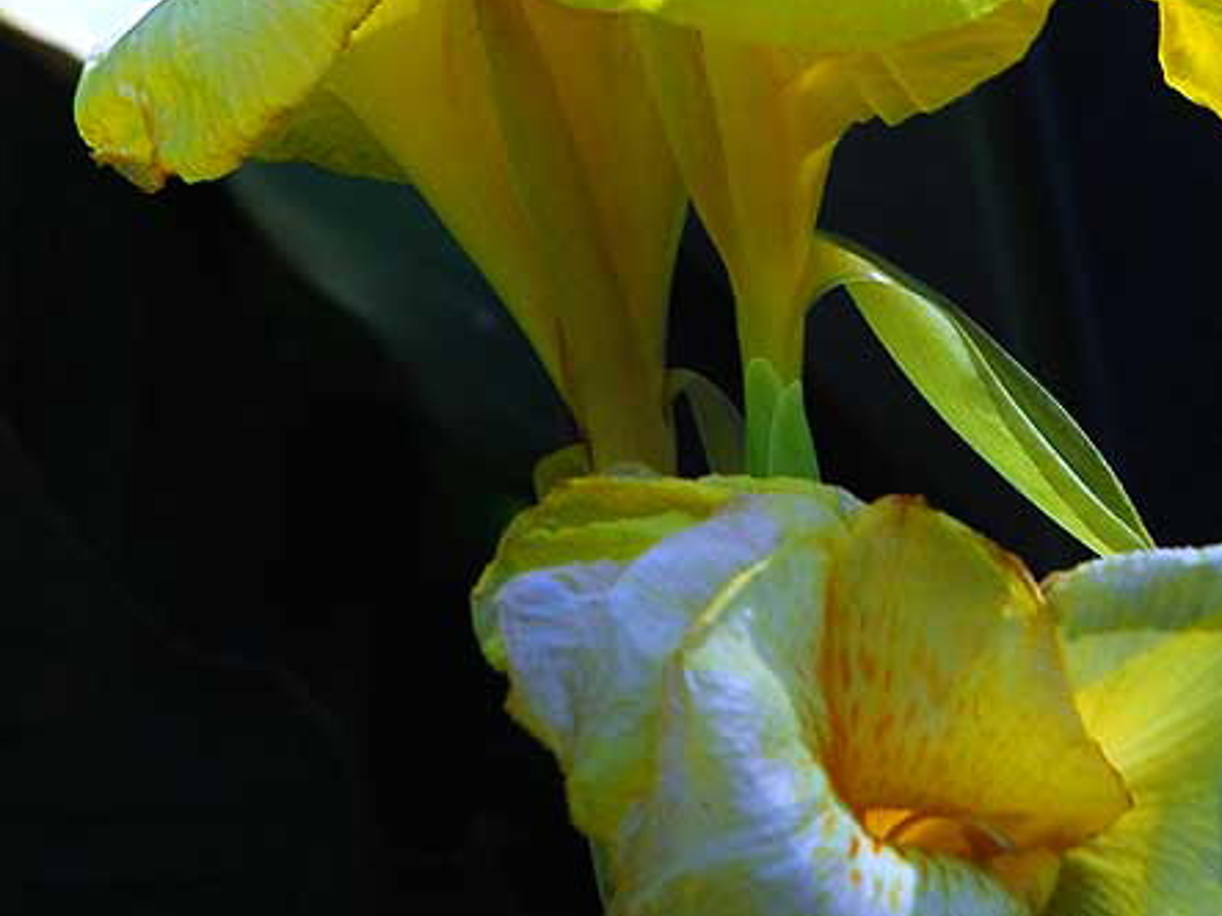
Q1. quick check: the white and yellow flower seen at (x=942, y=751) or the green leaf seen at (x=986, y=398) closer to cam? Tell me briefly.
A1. Looks like the white and yellow flower.

